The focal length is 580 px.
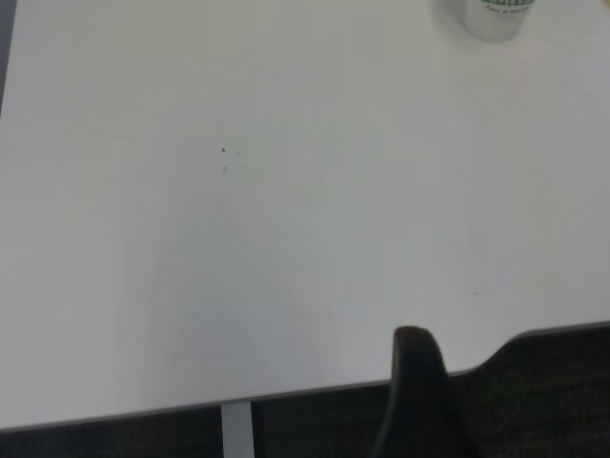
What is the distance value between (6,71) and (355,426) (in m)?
0.983

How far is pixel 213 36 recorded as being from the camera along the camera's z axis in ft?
2.083

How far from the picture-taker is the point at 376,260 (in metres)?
0.517

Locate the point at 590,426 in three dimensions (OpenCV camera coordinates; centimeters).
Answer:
(60.0, 41.0, 127.0)

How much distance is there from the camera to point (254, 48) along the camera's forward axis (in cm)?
62.7

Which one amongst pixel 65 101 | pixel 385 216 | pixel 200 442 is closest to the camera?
pixel 385 216

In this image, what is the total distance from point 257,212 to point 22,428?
262 millimetres

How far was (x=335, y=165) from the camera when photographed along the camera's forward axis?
0.561 metres

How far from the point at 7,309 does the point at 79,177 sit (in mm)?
137

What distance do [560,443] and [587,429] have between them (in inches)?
2.65

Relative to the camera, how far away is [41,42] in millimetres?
638

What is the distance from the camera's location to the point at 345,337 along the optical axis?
1.600 ft

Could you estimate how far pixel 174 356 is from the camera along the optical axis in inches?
19.10

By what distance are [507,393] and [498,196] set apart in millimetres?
888

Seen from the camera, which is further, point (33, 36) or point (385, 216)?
point (33, 36)

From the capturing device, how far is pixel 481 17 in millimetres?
617

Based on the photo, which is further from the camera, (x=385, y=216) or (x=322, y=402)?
(x=322, y=402)

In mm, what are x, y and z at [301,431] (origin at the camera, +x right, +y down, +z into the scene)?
(-22, 429, 1284)

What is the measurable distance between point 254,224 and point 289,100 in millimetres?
144

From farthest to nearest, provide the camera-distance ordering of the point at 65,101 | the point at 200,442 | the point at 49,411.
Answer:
the point at 200,442 → the point at 65,101 → the point at 49,411

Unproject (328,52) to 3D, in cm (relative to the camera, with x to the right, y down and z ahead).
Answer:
(1.8, -19.5, 62.1)

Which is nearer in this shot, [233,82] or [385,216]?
[385,216]

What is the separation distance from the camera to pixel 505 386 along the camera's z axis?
130.5 cm
